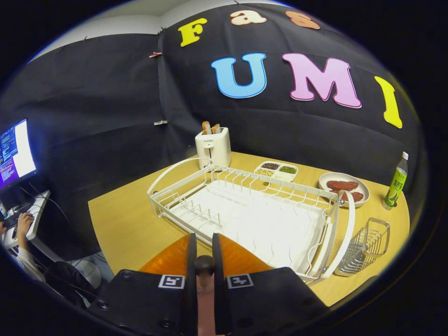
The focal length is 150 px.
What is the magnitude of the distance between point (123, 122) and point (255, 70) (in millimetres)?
818

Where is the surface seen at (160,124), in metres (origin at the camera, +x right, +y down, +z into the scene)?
(-0.430, -0.352, 0.950)

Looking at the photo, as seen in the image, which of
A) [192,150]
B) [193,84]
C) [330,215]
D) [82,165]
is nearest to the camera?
[330,215]

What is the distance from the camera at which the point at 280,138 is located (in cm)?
71.7

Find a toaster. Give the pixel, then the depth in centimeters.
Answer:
(213, 145), 55.8 centimeters

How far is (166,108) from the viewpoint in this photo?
94.2cm

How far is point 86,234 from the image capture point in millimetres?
592

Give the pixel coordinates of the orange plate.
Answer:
(171,259)

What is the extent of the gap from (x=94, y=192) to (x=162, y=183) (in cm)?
53.4

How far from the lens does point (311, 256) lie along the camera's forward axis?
0.668ft

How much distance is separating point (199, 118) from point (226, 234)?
2.718ft

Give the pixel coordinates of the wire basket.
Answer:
[365,245]

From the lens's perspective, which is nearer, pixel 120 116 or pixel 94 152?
pixel 94 152

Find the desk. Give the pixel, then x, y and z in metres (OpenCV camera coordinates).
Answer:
(122, 224), at (-0.268, 0.174, 0.319)

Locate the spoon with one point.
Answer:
(205, 280)

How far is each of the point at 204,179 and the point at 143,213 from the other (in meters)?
0.248

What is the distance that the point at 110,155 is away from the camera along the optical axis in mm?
712

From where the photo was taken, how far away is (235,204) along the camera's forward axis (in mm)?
401

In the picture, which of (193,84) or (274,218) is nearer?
(274,218)

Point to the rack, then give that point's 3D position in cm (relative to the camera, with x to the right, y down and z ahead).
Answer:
(249, 212), at (6.5, 12.5, 36.1)

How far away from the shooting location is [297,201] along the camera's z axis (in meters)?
0.388

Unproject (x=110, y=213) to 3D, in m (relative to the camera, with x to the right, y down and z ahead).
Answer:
(-0.353, 0.161, 0.362)

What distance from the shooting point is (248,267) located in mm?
78
